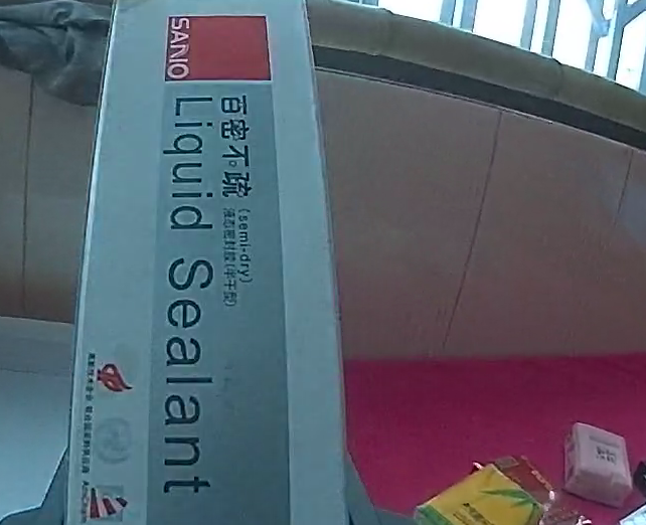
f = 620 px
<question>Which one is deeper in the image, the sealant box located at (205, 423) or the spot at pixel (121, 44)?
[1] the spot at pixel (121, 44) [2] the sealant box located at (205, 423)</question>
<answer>[1] the spot at pixel (121, 44)</answer>
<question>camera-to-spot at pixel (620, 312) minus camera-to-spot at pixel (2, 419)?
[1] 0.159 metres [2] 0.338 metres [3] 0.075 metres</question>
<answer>[2] 0.338 metres</answer>
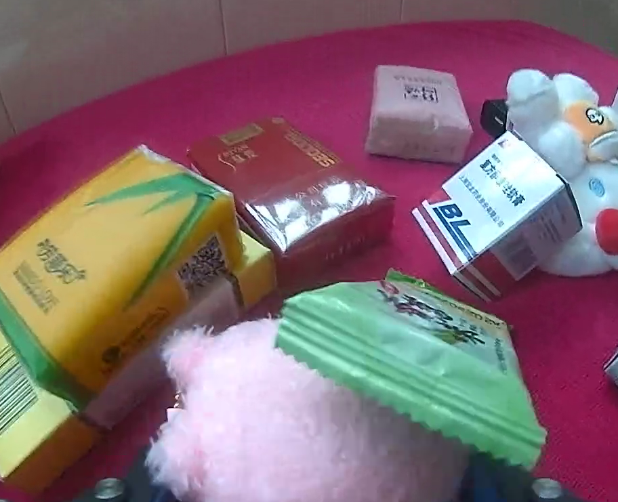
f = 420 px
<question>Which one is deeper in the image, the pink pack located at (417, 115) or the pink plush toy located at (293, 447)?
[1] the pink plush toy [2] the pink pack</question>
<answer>[2] the pink pack</answer>
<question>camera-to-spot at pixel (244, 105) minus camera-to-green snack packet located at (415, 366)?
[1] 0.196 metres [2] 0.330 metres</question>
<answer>[1] 0.196 metres</answer>
